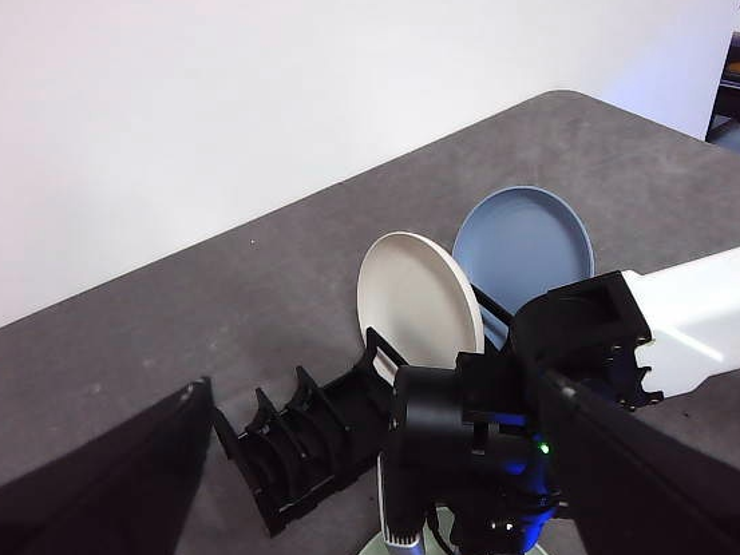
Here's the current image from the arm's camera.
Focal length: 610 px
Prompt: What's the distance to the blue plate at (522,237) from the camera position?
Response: 28.4 inches

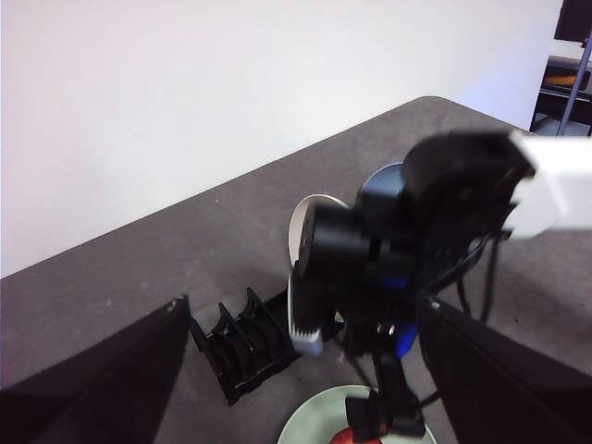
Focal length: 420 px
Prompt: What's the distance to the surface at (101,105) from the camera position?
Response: 29.9 inches

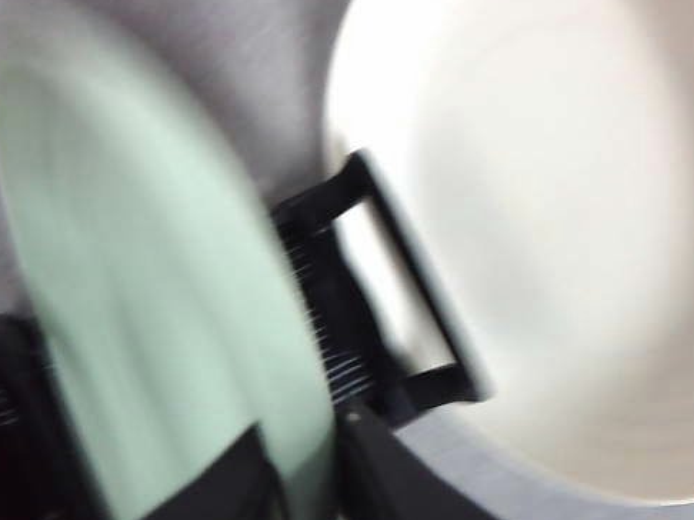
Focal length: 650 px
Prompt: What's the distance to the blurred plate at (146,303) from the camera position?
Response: 6.4 inches

